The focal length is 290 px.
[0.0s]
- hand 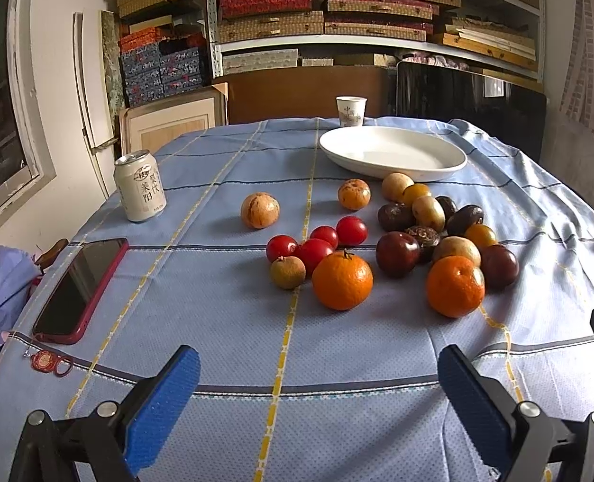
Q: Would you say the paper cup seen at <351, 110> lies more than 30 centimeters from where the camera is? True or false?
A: True.
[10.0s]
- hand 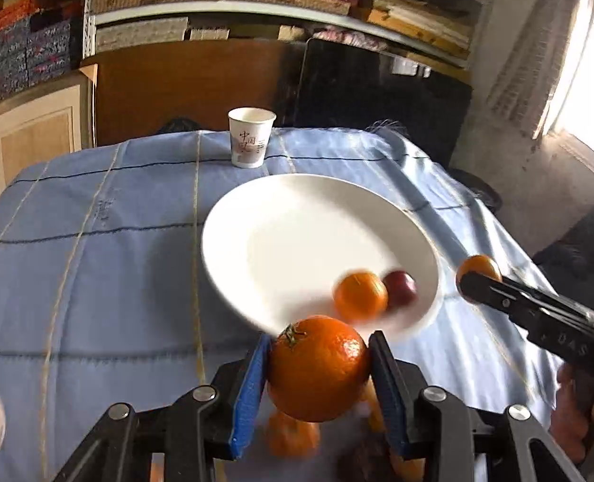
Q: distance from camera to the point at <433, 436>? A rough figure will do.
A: Maybe 5 centimeters.
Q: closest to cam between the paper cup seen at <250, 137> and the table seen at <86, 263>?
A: It looks like the table is nearer.
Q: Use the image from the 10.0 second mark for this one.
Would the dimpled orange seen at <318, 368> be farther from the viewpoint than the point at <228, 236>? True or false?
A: False.
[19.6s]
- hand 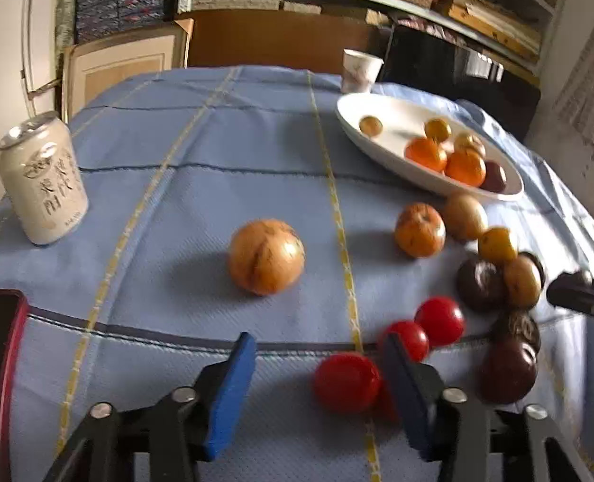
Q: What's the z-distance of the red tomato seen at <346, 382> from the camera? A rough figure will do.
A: Roughly 11 centimeters from the viewpoint.
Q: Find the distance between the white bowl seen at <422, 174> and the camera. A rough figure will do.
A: The depth is 24 centimeters.
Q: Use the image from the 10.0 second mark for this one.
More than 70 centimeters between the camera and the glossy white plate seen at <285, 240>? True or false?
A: False.
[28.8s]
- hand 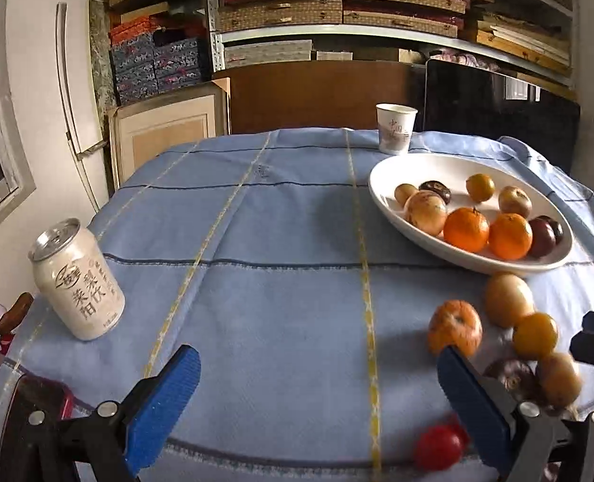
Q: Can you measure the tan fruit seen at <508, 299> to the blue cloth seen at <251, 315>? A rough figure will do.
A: Straight line: 20 centimeters.
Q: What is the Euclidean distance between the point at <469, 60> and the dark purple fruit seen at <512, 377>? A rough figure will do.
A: Somewhere around 151 centimeters.
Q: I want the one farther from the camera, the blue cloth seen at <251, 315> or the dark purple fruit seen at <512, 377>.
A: the blue cloth
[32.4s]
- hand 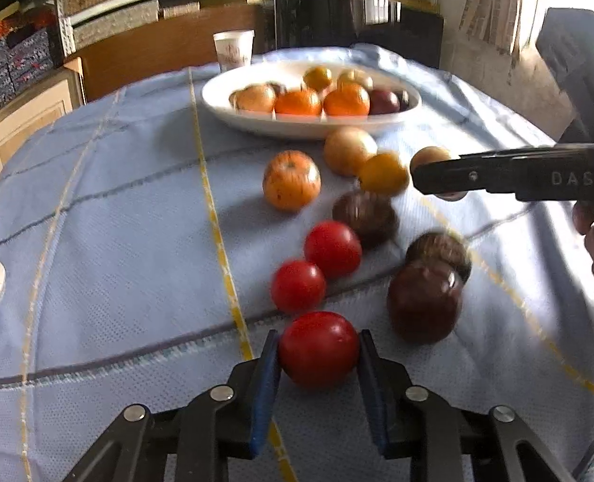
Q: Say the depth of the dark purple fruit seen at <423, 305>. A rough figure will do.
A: The dark purple fruit seen at <423, 305> sits about 12 centimeters away.
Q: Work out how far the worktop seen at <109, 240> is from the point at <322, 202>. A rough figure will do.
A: It's about 16 centimeters.
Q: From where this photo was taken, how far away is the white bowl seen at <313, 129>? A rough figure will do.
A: It's about 24 centimeters away.
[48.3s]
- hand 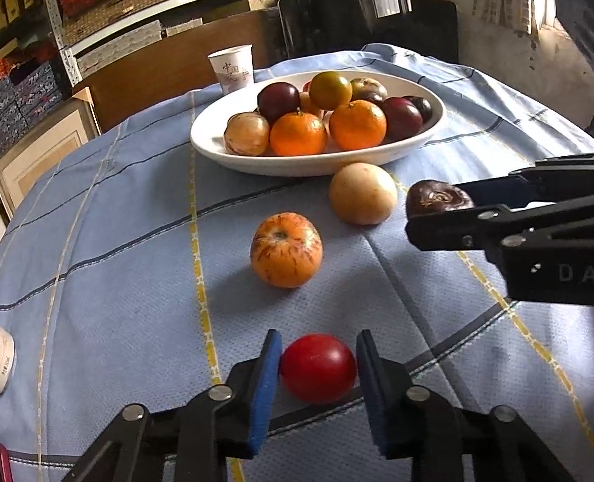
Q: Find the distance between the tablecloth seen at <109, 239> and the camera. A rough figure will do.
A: It's 23 centimeters away.
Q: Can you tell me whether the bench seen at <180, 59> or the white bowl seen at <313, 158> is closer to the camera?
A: The closer one is the white bowl.
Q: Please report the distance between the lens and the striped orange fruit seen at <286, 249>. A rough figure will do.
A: Looks like 15 centimeters.
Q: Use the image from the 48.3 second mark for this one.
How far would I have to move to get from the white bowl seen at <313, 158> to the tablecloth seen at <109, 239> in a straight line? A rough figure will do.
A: 20 centimeters
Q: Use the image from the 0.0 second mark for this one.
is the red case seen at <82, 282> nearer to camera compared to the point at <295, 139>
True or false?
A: True.
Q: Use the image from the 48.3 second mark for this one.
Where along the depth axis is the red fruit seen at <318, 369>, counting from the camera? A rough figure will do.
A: About 10 centimeters from the camera.
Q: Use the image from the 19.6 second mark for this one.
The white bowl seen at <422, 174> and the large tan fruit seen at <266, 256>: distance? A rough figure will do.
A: It's about 17 centimeters.
